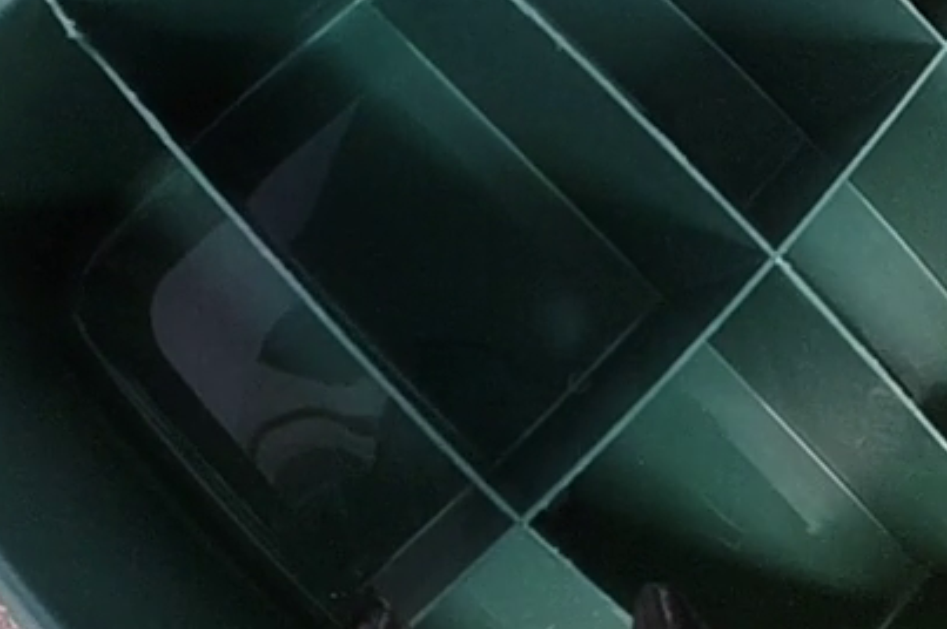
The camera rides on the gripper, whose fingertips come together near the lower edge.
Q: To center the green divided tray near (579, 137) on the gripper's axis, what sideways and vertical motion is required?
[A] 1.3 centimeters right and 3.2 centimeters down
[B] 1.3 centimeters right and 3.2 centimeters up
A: [B] 1.3 centimeters right and 3.2 centimeters up
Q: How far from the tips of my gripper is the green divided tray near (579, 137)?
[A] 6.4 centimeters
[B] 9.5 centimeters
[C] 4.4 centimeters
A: [B] 9.5 centimeters
